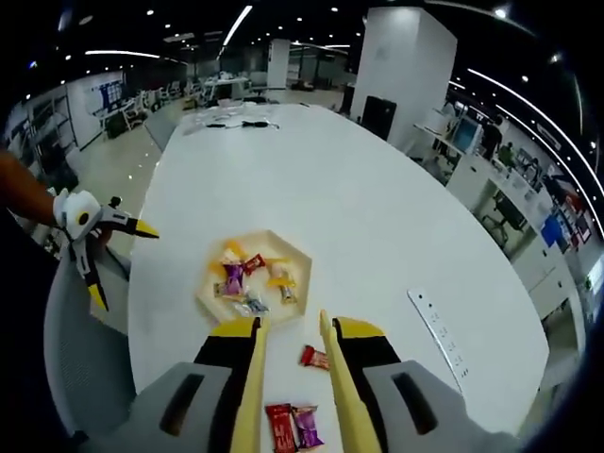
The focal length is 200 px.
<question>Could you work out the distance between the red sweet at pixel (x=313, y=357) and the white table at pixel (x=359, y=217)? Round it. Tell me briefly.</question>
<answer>Somewhere around 37 centimeters.</answer>
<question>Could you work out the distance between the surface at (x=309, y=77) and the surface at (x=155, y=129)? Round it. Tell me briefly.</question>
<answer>Somewhere around 584 centimeters.</answer>
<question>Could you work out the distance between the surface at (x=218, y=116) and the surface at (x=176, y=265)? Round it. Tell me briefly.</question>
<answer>Somewhere around 109 centimeters.</answer>
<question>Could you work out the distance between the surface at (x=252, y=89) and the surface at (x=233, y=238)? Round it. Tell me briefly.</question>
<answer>Somewhere around 572 centimeters.</answer>
